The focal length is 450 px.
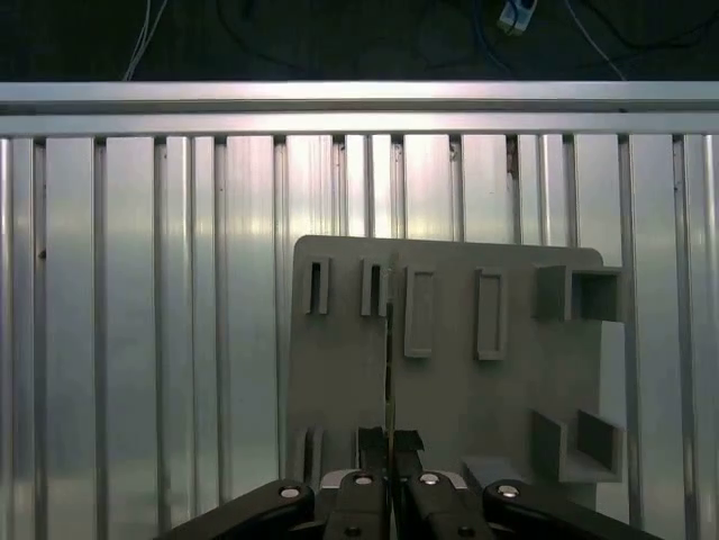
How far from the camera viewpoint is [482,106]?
0.31 meters

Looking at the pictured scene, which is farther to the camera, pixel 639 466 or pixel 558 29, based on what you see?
pixel 558 29

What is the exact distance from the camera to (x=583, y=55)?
46.24 inches

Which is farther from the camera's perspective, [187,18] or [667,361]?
[187,18]

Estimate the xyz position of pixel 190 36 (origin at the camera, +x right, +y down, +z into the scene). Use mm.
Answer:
(-428, -613, 1127)

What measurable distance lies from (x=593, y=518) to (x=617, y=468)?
7.75 inches

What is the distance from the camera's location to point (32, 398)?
289 millimetres

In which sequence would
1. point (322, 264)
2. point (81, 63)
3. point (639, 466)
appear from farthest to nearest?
point (81, 63) → point (639, 466) → point (322, 264)

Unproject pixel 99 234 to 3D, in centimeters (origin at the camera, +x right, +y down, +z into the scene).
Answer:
(-17.3, -2.8, 29.6)

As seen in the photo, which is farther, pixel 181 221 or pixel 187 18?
pixel 187 18

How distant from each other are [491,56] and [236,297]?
3.705ft

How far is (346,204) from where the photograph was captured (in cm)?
30.1

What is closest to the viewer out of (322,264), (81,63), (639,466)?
(322,264)

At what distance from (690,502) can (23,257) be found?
0.48 meters

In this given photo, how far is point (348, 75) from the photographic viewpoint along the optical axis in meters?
1.14

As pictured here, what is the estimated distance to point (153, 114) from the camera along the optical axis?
29.8 centimetres

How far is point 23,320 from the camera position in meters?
0.29

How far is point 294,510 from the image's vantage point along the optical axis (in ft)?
0.33

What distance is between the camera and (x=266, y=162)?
30.0cm

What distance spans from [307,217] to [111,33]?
3.853ft

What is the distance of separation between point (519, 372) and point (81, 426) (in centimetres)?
29.1

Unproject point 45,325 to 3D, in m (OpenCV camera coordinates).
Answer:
(-0.207, 0.032, 0.291)

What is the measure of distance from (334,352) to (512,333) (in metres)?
0.12
